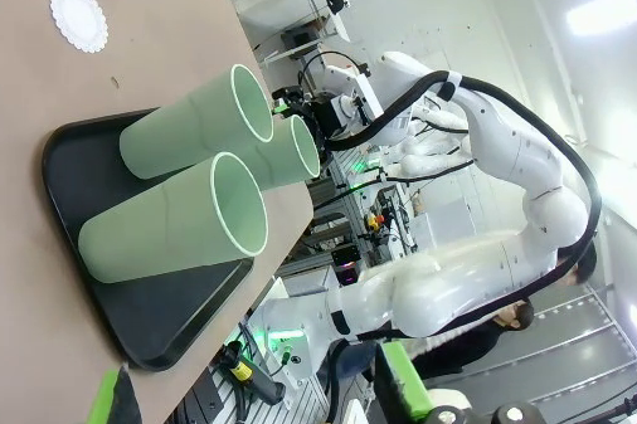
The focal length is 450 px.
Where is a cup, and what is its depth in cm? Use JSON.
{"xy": [224, 116], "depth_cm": 41.8}
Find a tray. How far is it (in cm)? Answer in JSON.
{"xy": [152, 316], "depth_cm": 44.2}
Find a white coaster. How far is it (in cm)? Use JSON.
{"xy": [77, 11], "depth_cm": 45.0}
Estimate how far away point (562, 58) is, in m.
3.26
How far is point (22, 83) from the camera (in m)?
0.36
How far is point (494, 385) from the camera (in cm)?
331.1
